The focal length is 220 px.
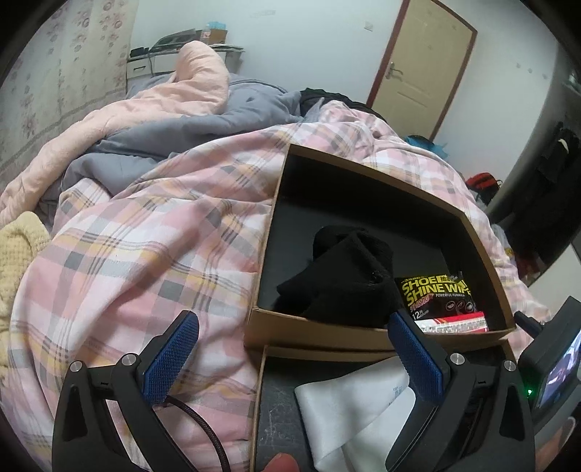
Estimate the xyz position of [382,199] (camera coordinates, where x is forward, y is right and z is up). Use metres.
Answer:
(0.303, 0.133, 0.066)

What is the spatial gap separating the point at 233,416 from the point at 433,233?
387 millimetres

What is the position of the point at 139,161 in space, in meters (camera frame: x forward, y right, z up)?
(0.232, -0.205, 0.113)

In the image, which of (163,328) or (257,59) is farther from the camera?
(257,59)

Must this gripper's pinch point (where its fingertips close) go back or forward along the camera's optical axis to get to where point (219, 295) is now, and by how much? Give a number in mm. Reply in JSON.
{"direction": "forward", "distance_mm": 32}

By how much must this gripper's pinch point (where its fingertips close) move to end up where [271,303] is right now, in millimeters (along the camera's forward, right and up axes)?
(72, -19, -20)

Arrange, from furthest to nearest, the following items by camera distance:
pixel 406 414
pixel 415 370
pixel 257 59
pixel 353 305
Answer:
pixel 257 59, pixel 406 414, pixel 353 305, pixel 415 370

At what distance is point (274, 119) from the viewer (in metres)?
0.41

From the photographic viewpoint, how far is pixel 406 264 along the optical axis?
292 millimetres

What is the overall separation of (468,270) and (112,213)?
0.45 metres

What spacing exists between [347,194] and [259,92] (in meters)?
0.36

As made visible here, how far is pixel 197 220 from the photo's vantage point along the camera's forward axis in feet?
0.57

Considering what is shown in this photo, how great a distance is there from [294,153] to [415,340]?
0.816 feet

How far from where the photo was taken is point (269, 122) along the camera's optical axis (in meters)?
0.40

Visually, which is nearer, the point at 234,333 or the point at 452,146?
the point at 234,333

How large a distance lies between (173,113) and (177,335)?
374mm

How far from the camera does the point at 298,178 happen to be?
11.46 inches

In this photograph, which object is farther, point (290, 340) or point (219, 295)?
point (219, 295)

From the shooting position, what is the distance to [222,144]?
26.0 cm

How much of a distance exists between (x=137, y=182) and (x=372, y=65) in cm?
213.3

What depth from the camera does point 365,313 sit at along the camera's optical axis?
0.11 metres

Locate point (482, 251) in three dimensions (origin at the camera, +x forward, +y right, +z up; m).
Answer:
(0.245, 0.289, -0.010)

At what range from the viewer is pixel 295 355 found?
0.526 feet

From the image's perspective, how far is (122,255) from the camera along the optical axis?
0.12 m

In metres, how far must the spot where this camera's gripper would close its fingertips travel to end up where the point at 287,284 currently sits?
0.04

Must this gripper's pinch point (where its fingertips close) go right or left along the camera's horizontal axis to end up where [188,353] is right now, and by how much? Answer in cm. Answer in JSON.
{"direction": "left", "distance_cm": 5.0}

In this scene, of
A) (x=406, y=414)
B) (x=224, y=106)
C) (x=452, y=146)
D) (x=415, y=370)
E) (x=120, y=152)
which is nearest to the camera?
(x=415, y=370)
